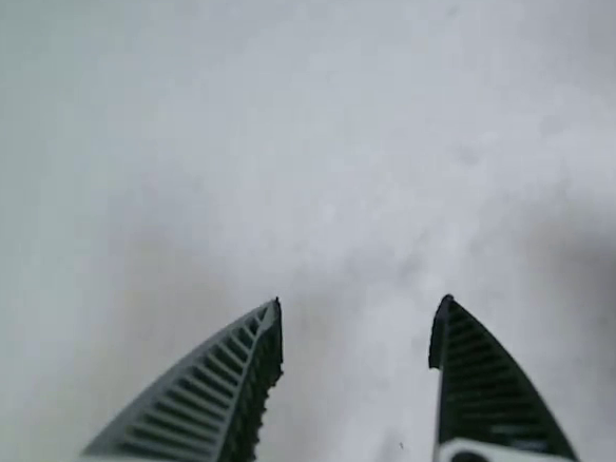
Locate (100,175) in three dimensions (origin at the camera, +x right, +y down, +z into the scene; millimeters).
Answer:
(-107, -29, 247)

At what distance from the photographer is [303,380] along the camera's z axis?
0.185m

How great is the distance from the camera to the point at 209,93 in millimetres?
242

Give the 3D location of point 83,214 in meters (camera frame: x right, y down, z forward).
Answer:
(-0.113, -0.008, 0.241)

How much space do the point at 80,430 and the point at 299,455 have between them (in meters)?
0.093

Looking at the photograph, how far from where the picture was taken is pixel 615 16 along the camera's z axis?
0.645 feet

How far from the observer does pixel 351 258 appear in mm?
191

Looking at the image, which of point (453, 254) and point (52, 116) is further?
point (52, 116)

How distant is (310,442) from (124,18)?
0.260 metres

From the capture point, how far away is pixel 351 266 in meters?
0.190

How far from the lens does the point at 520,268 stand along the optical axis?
0.173 meters

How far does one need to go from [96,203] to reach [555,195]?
0.684ft

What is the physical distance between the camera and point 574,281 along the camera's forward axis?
16.7 centimetres

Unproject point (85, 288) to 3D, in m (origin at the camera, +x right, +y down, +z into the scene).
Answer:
(-0.104, 0.027, 0.226)

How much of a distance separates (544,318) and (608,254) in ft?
0.103

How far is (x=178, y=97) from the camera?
24.7 cm

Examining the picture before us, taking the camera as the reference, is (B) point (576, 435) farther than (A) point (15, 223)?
No

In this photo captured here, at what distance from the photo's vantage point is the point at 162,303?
20.7 centimetres

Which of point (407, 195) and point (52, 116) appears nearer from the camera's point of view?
point (407, 195)

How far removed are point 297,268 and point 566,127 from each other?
0.120 m

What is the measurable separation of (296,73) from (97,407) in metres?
0.175
